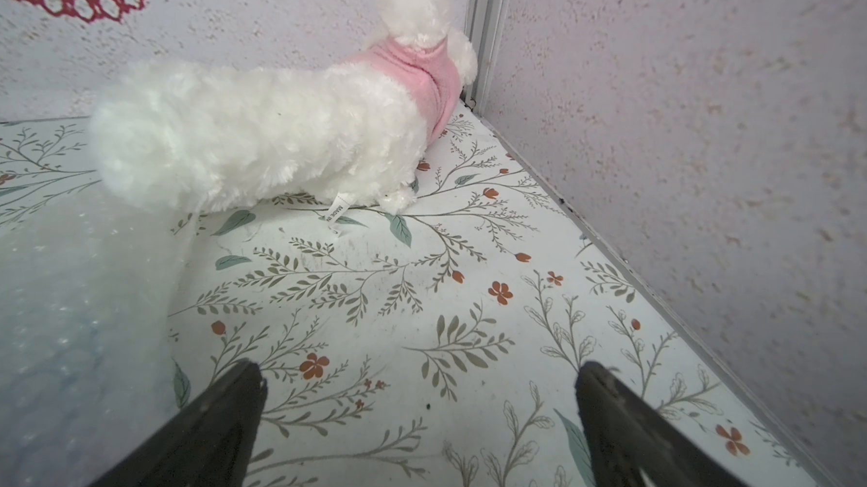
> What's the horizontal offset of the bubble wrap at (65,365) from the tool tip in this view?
Best guess: 12.0 centimeters left.
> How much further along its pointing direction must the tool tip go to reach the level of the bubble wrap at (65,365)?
It's 1.1 centimeters.
